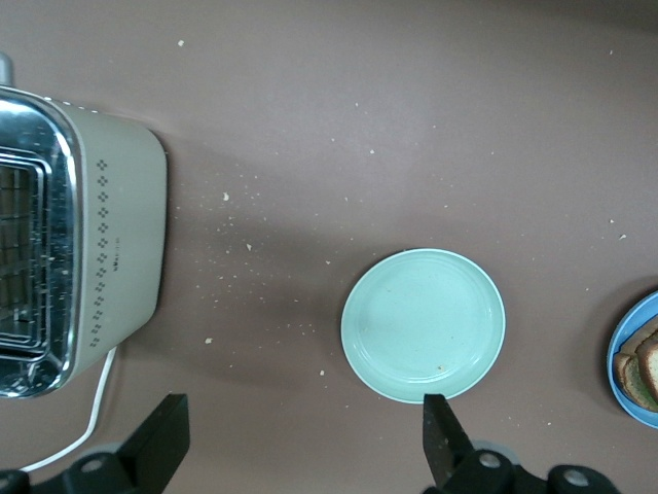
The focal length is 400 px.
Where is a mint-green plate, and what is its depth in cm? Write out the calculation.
Pixel: (424, 323)
Endpoints: (341, 326), (504, 326)
Span in pixels = 504 - 341 = 163 px
Real span ≈ 19.9 cm
Distance = focal length * real span / span in pixels = 400 * 19.9 / 163 = 48.8 cm
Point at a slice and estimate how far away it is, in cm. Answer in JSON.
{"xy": [627, 365], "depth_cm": 48.7}
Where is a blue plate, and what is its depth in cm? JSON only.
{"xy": [622, 334], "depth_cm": 49.5}
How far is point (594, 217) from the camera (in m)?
0.48
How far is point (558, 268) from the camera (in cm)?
49.1
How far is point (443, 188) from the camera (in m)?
0.47
